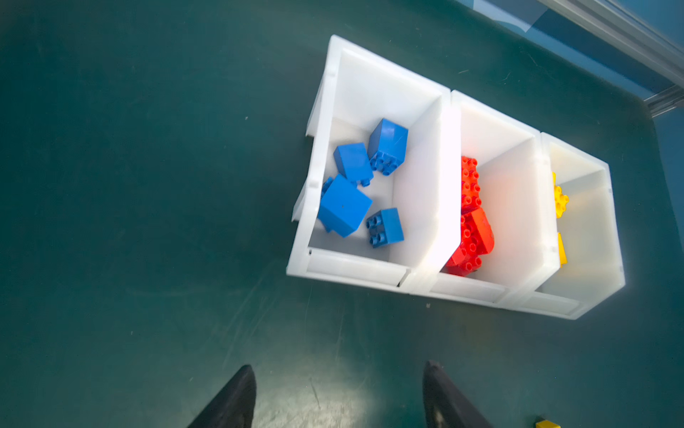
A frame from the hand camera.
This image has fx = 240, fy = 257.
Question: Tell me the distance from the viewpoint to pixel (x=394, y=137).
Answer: 253mm

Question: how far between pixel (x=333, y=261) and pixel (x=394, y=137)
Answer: 142mm

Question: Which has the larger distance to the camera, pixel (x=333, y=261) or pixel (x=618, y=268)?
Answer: pixel (x=618, y=268)

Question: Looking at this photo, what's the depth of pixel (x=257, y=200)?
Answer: 228mm

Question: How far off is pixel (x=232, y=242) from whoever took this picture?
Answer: 214mm

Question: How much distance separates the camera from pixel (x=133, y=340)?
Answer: 181mm

